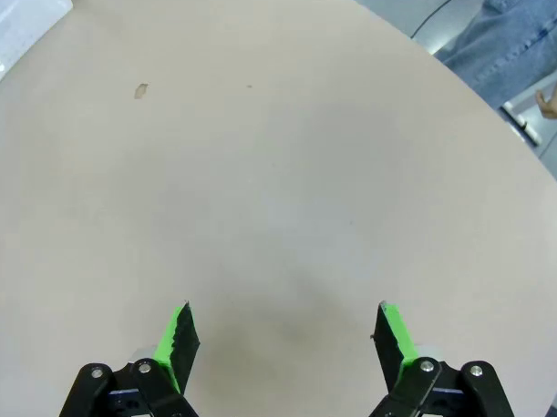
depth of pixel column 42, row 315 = 8.5 in
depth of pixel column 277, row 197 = 10.3 in
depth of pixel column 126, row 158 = 9.9 in
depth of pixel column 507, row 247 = 11.2 in
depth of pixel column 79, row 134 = 9.8 in
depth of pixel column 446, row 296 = 10.4 in
